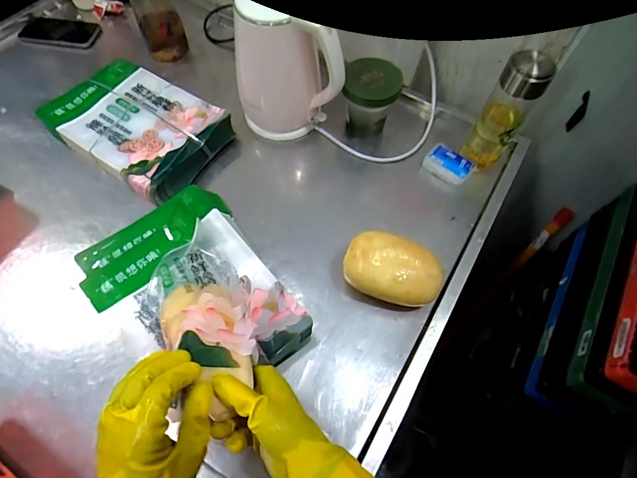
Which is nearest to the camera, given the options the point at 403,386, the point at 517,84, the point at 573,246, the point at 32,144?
the point at 403,386

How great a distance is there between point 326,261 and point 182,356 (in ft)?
0.958

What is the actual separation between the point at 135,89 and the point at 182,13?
11.84 inches

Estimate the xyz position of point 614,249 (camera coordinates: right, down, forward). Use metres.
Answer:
(0.514, 0.019, 0.652)

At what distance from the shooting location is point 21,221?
2.051 feet

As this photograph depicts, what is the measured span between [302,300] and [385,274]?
0.134 m

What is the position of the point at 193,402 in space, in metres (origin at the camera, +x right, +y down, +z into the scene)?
(-0.110, 0.144, 0.330)

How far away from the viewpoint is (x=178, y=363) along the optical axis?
0.341 meters

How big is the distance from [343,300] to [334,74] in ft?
1.145

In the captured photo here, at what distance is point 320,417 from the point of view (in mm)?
487

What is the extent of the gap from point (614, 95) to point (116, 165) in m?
0.831

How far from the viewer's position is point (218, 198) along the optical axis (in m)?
0.613

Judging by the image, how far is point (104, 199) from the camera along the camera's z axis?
64.3 cm

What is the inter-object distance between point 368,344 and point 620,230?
516 mm

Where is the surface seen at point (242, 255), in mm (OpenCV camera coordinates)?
(-112, 24, 556)

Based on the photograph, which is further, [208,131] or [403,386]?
[208,131]

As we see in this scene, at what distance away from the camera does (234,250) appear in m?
0.558

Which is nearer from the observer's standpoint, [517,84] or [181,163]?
[517,84]

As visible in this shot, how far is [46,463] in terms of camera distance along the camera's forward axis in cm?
46.1

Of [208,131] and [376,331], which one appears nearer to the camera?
[376,331]

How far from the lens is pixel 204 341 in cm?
37.3

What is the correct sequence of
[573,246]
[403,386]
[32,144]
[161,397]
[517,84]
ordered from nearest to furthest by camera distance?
[161,397] < [403,386] < [517,84] < [32,144] < [573,246]

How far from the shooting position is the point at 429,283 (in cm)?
51.3
